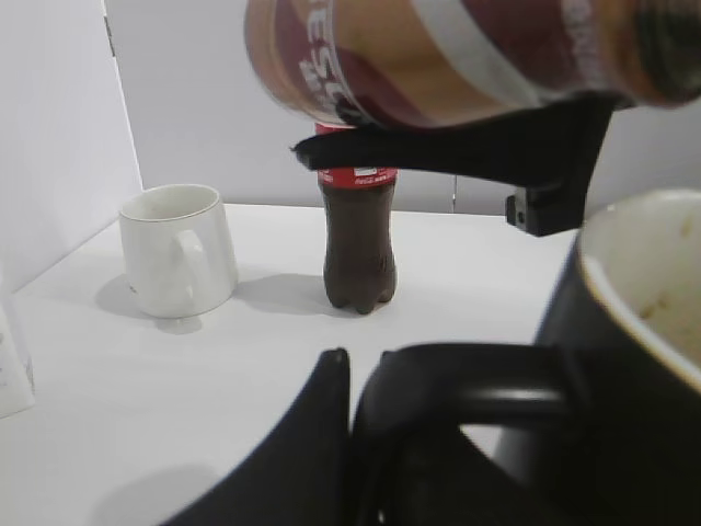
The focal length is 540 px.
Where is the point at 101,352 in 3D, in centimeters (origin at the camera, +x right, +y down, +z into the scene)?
(-18.6, 8.1, 40.6)

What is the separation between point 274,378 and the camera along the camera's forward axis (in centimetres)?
37.5

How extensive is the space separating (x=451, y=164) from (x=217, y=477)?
23.3cm

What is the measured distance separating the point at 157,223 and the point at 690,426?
0.396 meters

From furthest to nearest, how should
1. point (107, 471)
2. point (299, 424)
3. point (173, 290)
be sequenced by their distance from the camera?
1. point (173, 290)
2. point (107, 471)
3. point (299, 424)

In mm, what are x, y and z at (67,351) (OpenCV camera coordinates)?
(-213, 80, 409)

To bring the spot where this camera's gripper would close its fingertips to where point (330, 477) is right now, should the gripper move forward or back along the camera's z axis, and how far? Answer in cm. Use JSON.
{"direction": "back", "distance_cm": 4.9}

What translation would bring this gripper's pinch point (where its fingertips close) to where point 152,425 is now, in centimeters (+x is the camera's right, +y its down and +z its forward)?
(-12.5, 8.1, 21.8)

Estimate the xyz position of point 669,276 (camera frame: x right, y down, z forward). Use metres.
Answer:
(0.066, 0.007, 0.112)

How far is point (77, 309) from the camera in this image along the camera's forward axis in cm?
46.1

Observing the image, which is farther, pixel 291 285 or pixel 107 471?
pixel 291 285

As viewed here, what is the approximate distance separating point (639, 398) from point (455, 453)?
0.081 feet

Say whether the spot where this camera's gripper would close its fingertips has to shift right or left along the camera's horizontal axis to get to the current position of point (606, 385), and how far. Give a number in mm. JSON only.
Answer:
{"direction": "right", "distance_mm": 32}

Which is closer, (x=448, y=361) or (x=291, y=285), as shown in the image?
(x=448, y=361)

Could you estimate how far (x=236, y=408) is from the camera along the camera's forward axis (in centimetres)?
35.0

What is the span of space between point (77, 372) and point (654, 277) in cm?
38.7

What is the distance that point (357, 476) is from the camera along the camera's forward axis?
0.083 m

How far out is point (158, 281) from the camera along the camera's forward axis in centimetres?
42.8

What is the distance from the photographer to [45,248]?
0.529 metres

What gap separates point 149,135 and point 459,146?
0.583 m

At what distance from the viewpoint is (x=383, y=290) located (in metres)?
0.443

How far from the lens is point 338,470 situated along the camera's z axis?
0.074m

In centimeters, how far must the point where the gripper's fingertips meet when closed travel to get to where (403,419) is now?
4.6

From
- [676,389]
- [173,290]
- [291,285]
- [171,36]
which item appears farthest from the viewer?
[171,36]

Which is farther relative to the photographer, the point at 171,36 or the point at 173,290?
the point at 171,36

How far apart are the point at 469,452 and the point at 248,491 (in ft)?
0.106

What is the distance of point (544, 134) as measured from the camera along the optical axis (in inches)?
6.17
